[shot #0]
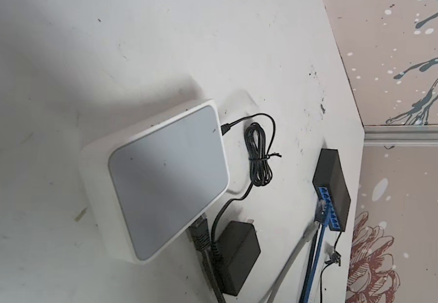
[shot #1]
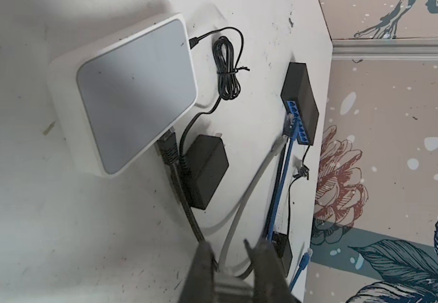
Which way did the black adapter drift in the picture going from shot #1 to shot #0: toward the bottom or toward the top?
toward the bottom

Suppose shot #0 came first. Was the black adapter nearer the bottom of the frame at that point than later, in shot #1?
yes

